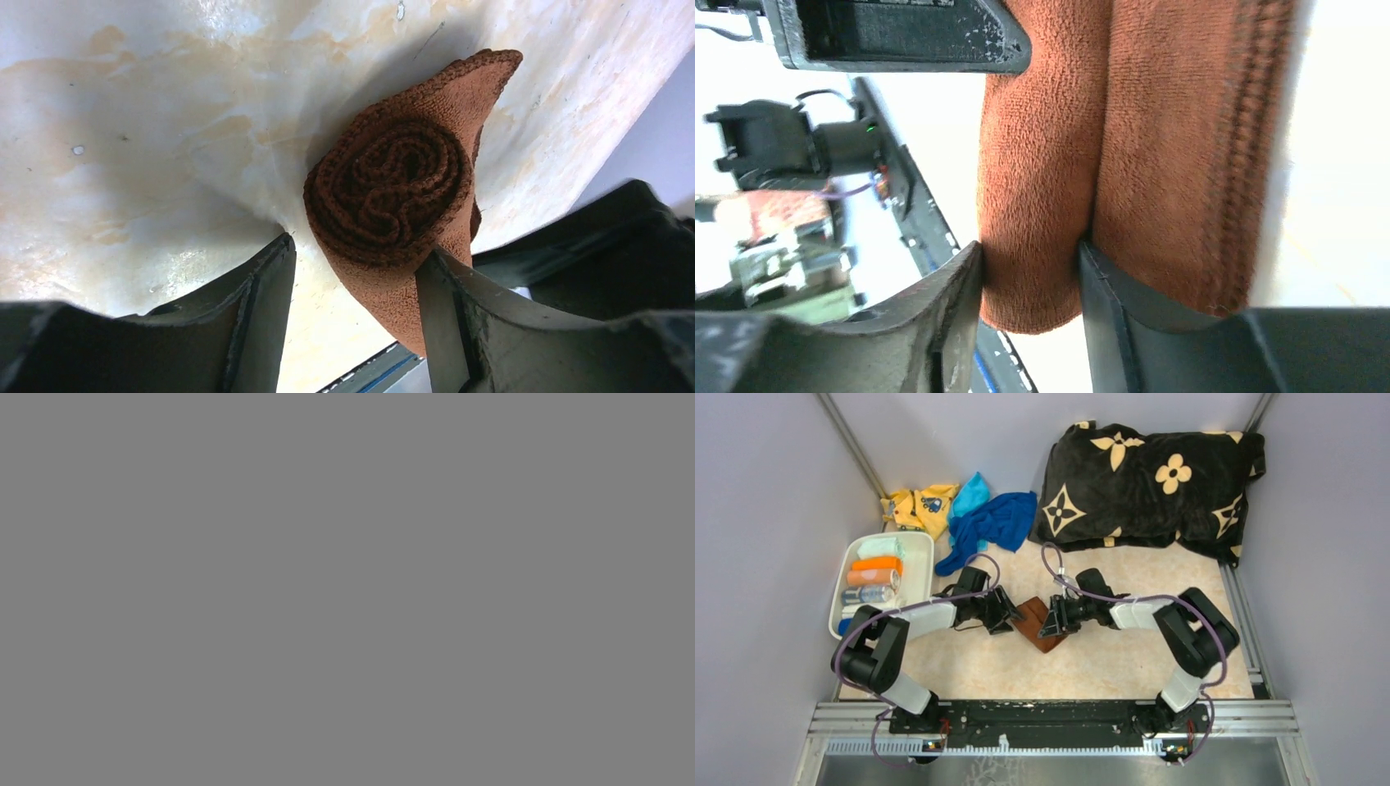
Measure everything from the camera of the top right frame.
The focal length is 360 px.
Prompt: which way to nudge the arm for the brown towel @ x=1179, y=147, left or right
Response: right

